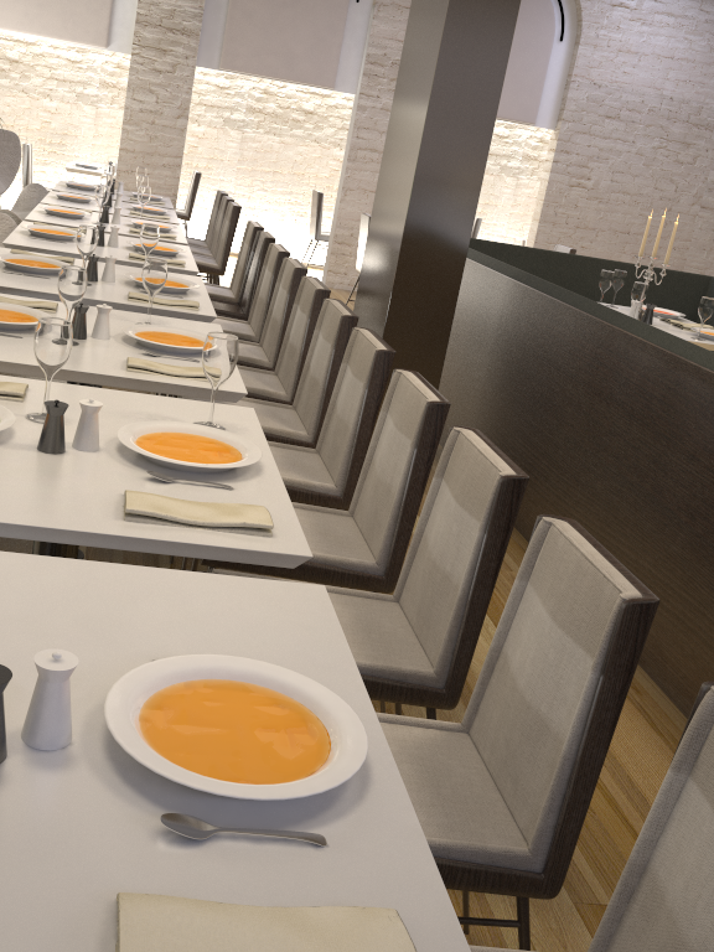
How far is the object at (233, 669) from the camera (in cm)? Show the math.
Endpoints: (105, 700), (366, 754)
True span: about 32.3 cm
Span in the image = sqrt((366 - 105)^2 + (754 - 700)^2) = 267 px
Focal length: about 1100 px
Depth = focal length * true span / span in the image = 1100 * 32.3 / 267 = 133.1 cm
